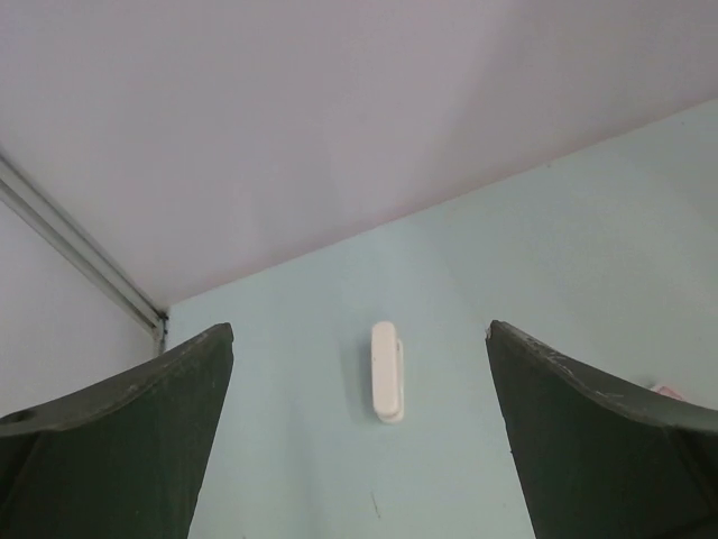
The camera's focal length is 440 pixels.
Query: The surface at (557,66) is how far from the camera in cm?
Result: 57.5 cm
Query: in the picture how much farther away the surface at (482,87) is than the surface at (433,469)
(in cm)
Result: 14.0 cm
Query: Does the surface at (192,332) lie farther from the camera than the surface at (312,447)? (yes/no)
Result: yes
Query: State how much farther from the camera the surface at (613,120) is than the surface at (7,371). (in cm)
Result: 25.4 cm
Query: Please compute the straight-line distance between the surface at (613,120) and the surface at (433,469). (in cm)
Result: 57.5 cm
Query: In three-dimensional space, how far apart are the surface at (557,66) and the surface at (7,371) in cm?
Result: 71.4 cm
